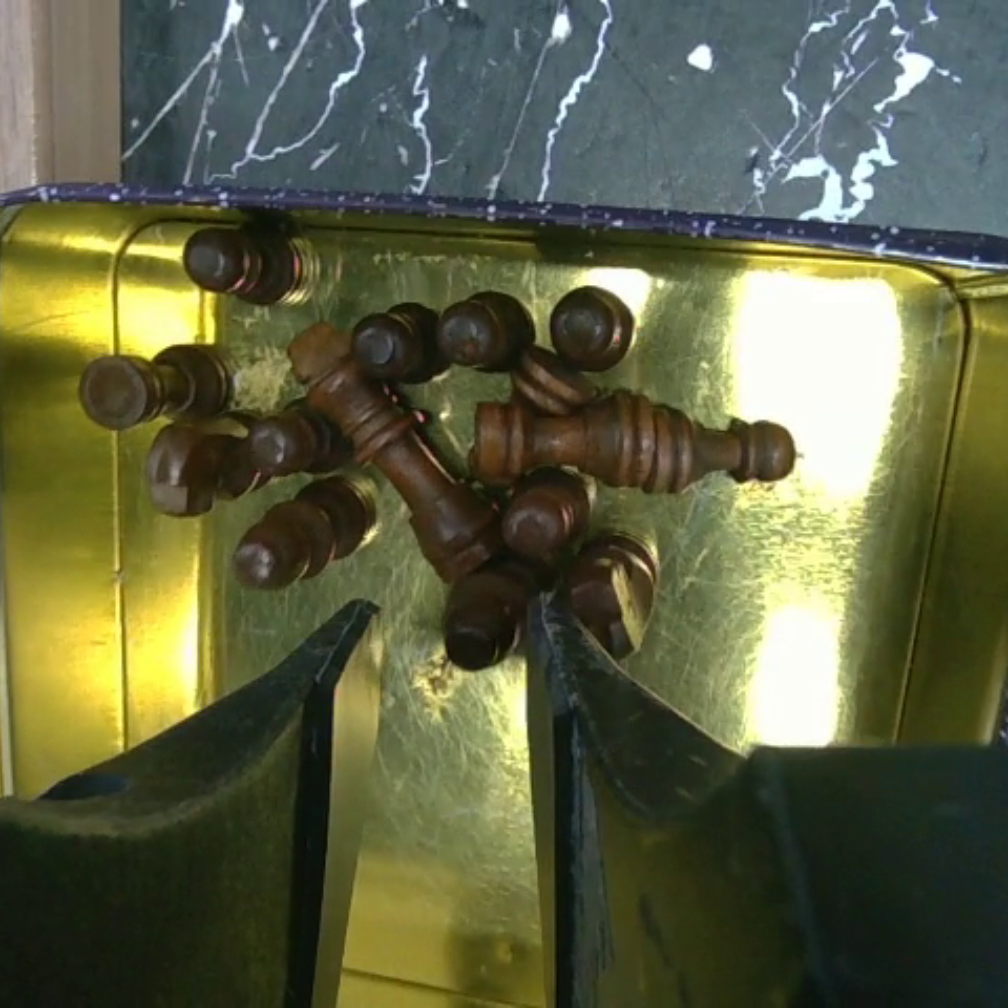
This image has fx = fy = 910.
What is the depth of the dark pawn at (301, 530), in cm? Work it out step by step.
Real span ≈ 1.4 cm
Edge pixels: (284, 502), (324, 568)
Span in pixels = √((324 - 284)² + (568 - 502)²) = 77 px
Depth = focal length × real span / span in pixels = 910 × 1.4 / 77 = 16.5 cm
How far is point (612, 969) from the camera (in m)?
0.065
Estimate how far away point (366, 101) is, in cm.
17.9
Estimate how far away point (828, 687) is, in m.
0.181
